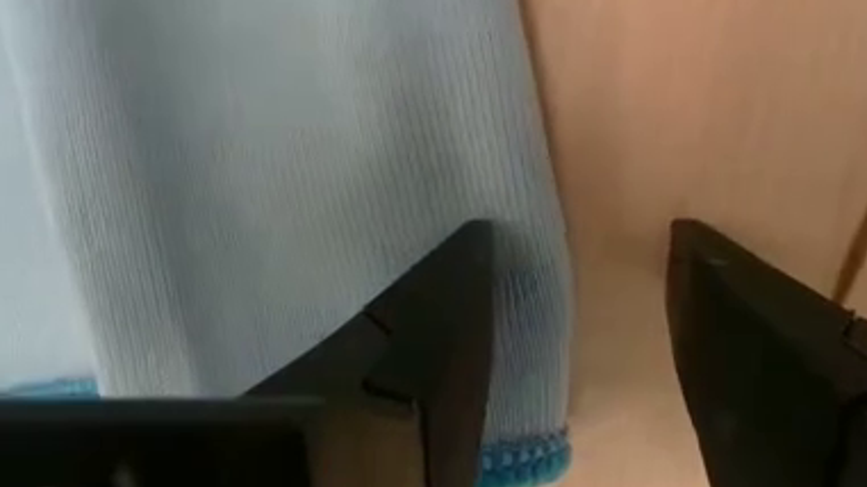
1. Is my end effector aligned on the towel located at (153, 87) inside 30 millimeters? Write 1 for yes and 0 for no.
0
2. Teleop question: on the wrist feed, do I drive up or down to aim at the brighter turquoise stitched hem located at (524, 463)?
Down.
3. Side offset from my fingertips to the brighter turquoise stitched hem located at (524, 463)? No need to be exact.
Left: 7 millimeters.
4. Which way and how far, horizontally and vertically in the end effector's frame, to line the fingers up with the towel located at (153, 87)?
Left: 63 millimeters, up: 25 millimeters.
